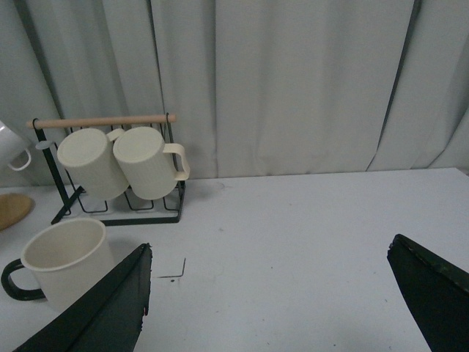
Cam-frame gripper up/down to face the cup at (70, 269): down
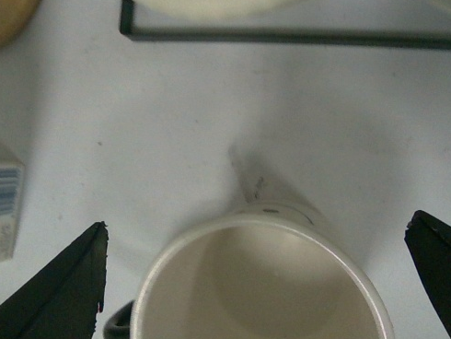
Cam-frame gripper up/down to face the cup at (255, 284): down
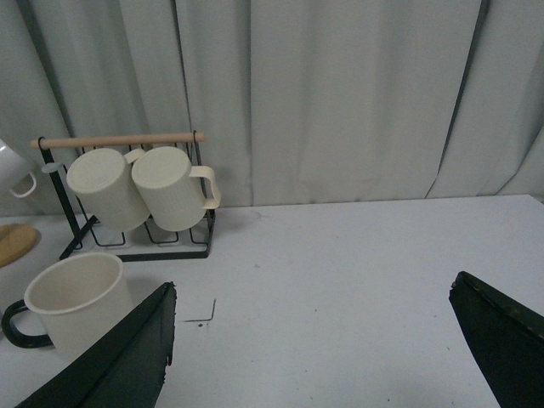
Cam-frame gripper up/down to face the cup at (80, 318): down
